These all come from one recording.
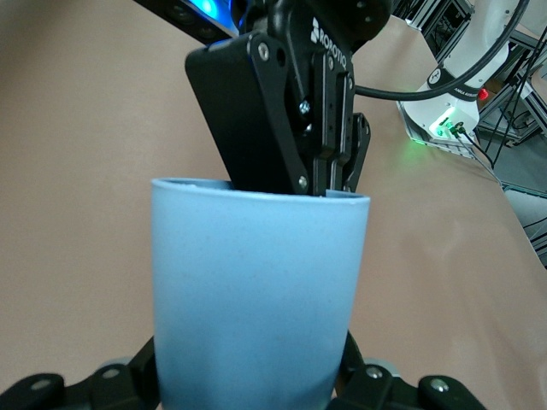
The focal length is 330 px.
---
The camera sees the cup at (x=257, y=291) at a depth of 10 centimeters.
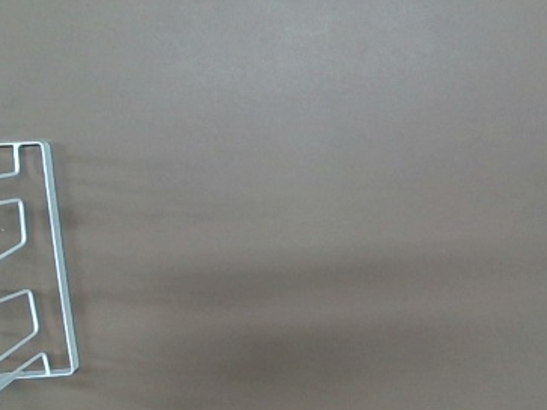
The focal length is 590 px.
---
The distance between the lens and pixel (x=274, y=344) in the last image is 57 centimeters.
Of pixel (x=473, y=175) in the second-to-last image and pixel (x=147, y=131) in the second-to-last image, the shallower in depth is pixel (x=147, y=131) in the second-to-last image.
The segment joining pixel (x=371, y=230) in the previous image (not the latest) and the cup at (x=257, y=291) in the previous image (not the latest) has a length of 55 centimeters.
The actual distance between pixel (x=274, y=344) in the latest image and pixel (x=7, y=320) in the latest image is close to 26 centimeters.
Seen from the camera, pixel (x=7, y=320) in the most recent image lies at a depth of 59 centimeters.
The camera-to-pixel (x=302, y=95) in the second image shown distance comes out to 54 centimeters.
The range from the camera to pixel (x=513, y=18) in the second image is 51 centimeters.
